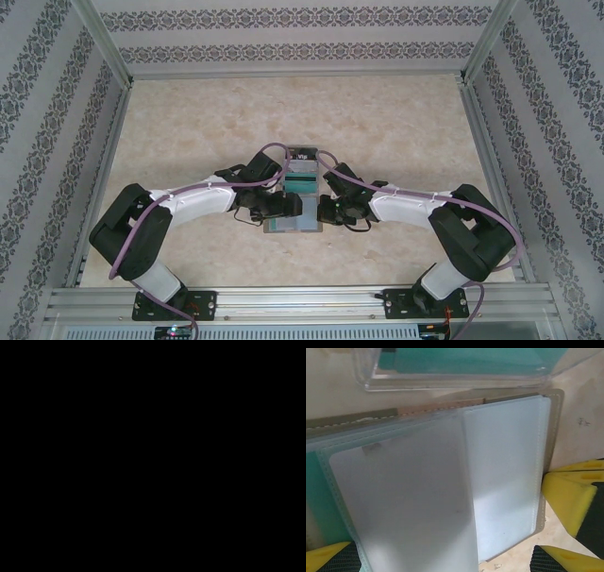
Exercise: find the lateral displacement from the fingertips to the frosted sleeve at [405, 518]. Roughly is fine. Left by 0.02 m.
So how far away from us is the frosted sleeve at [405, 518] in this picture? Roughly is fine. Approx. 0.10 m.
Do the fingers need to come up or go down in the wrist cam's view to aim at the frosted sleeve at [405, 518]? Up.
